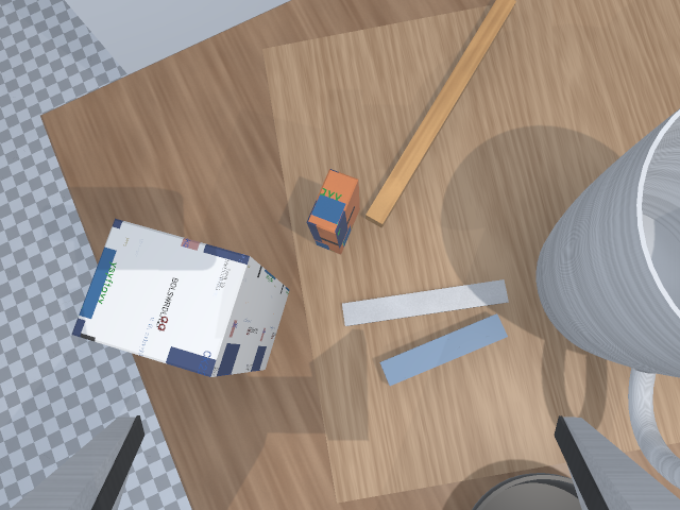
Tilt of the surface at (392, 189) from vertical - 90 deg
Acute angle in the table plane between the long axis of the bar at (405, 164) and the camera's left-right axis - 59 deg
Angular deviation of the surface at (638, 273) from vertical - 0 deg
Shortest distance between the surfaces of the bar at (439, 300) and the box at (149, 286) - 0.030 m
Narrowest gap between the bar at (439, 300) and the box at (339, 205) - 0.027 m
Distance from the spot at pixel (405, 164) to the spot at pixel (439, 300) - 0.076 m
